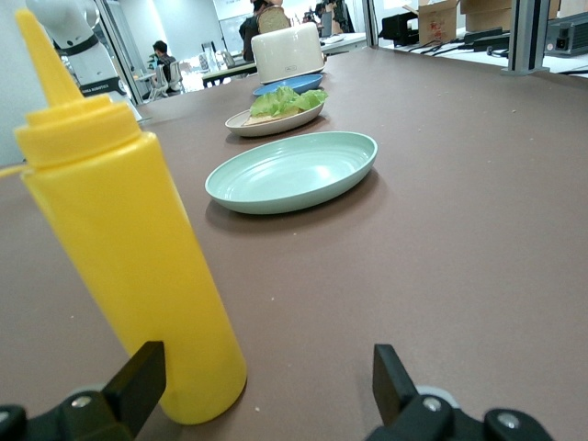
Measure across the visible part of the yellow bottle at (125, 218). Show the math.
True size ≈ 15.7 cm
Edges: (38, 72), (234, 400)
Apparent size = sqrt((234 - 38)^2 + (400 - 72)^2) = 382 px
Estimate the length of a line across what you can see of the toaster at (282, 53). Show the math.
True size ≈ 23.4 cm
Edges: (255, 60), (320, 45)
Apparent size = sqrt((320 - 255)^2 + (60 - 45)^2) = 67 px
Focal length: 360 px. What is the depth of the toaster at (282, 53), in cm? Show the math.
Distance = focal length * true size / apparent size = 360 * 23.4 / 67 = 125.7 cm
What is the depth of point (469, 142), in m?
0.41
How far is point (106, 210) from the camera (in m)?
0.12
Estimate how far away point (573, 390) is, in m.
0.15
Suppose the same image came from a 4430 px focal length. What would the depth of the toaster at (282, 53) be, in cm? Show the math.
Distance = focal length * true size / apparent size = 4430 * 23.4 / 67 = 1547.2 cm
